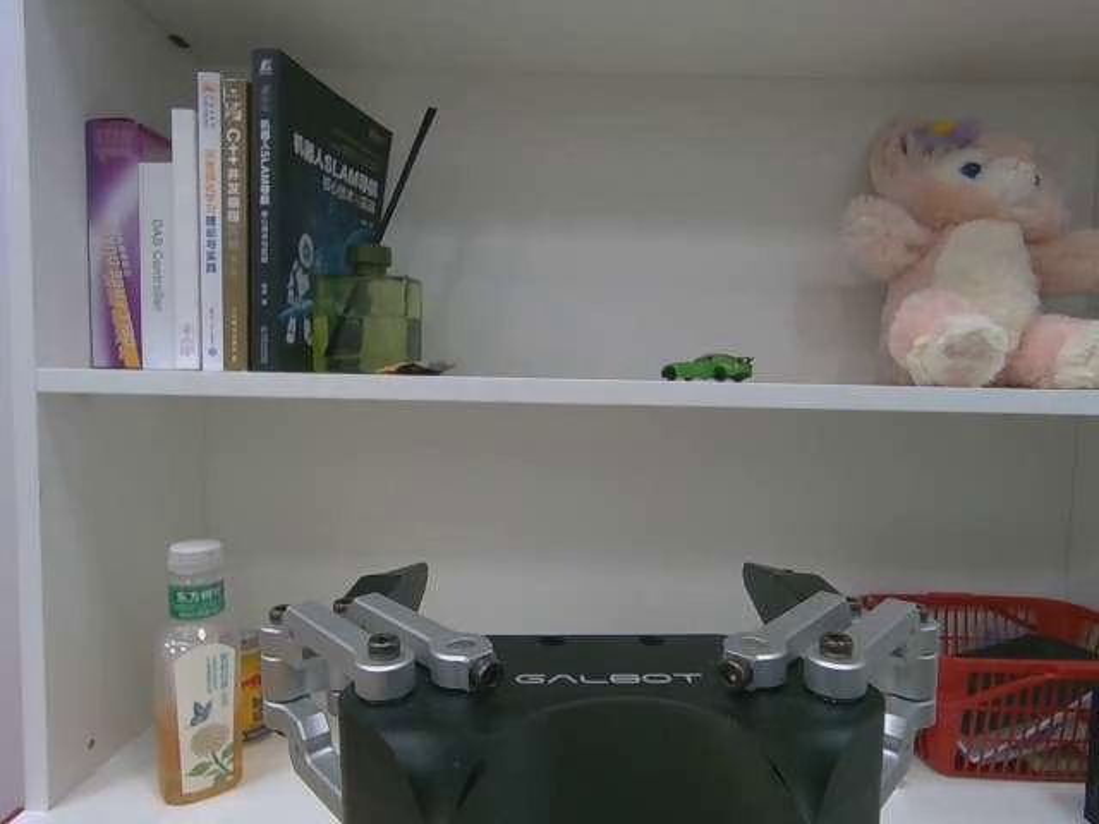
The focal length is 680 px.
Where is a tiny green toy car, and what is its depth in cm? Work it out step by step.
Position in the image: (708, 364)
Opposite edges: (663, 368), (752, 368)
Size in the image = 752 - 663 = 89 px
Real size ≈ 7.9 cm
Depth = focal length * real size / size in the image = 680 * 7.9 / 89 = 60.4 cm
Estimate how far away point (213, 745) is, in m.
0.546
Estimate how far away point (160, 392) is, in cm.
50.0
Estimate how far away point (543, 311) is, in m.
0.737
